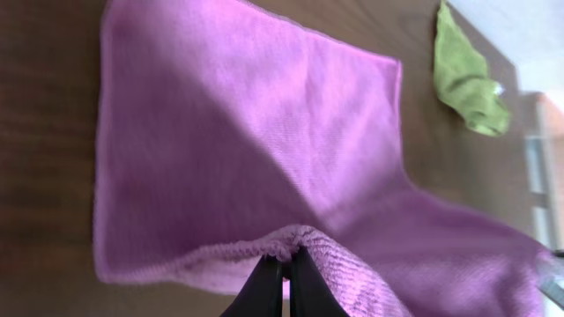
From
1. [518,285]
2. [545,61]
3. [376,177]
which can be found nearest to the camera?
[518,285]

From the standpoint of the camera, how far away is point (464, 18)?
57.8 centimetres

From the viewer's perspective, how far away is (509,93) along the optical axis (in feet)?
2.48

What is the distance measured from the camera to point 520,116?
81.4cm

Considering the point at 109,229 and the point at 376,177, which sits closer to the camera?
the point at 109,229

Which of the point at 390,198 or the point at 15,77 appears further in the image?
the point at 390,198

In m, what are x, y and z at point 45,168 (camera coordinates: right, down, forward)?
(-0.110, 0.004, 0.131)

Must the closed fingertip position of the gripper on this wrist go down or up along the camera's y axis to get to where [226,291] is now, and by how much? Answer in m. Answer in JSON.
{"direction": "down", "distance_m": 0.050}

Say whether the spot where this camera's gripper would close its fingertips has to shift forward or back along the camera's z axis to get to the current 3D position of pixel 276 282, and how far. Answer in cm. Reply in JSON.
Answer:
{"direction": "back", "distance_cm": 2.8}

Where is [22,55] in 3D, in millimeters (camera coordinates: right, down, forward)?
(-120, -48, 130)

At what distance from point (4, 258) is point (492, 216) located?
0.69 metres

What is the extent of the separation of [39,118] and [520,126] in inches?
40.78

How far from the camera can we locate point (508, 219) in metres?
0.63

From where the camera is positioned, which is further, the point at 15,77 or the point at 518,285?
the point at 518,285

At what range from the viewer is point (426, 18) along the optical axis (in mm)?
448

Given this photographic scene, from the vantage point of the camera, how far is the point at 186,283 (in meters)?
0.17

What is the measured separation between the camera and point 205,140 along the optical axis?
0.18m

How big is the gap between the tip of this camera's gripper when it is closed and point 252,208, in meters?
0.10

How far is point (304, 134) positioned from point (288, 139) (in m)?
0.02

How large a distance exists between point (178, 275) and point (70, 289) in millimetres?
49

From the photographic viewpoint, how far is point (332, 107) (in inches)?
10.44

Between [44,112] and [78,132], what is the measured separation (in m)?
0.02

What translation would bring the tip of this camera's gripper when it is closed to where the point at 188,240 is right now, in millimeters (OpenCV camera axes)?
(-55, 14, 71)

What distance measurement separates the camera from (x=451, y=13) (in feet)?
1.73

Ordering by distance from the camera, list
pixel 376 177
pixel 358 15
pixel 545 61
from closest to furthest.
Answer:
pixel 376 177 < pixel 358 15 < pixel 545 61

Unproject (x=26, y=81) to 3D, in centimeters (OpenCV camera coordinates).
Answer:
(-11.8, -3.6, 13.0)

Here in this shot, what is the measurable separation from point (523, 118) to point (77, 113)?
1091 mm
